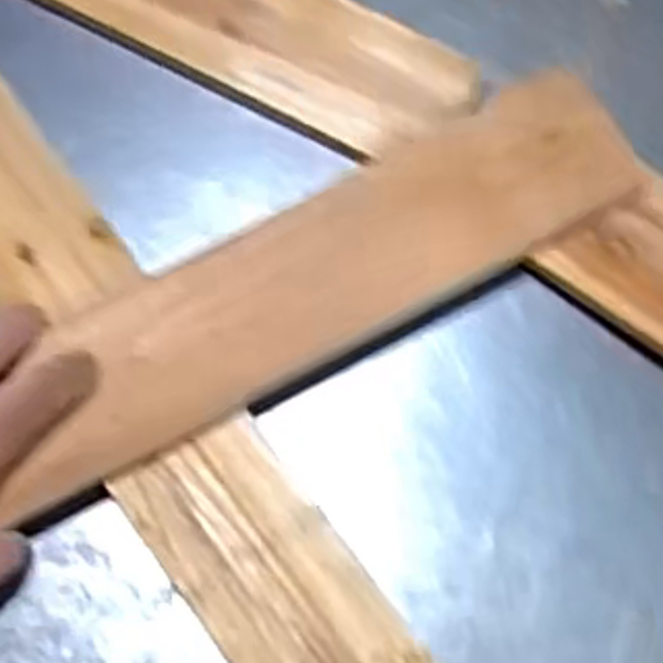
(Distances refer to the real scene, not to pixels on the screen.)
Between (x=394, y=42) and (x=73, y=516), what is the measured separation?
305mm

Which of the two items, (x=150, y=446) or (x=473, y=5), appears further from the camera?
(x=473, y=5)

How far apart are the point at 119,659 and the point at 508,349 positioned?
9.81 inches

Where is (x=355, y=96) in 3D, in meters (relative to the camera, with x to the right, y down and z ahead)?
(0.013, -0.126, 0.646)

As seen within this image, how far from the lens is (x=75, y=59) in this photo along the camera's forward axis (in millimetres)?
669

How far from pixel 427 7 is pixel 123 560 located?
13.99 inches

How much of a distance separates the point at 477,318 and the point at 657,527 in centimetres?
14.0

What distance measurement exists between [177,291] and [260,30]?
0.16 metres

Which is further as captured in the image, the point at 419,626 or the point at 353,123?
the point at 353,123

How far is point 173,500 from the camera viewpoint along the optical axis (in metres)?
0.58

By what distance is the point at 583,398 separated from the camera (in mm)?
615

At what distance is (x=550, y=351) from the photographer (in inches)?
24.36

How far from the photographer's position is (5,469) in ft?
1.79

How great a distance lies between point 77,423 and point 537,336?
0.24m

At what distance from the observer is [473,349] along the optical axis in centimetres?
61.8

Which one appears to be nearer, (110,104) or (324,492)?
(324,492)

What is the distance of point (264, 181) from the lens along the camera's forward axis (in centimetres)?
64.0

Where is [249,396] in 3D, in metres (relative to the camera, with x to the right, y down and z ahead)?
(-0.040, 0.032, 0.588)

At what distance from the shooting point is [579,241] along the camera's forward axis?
0.61m

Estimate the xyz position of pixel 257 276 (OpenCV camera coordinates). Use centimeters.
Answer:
(-3.6, -2.7, 59.1)

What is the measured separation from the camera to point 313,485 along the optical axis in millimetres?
598
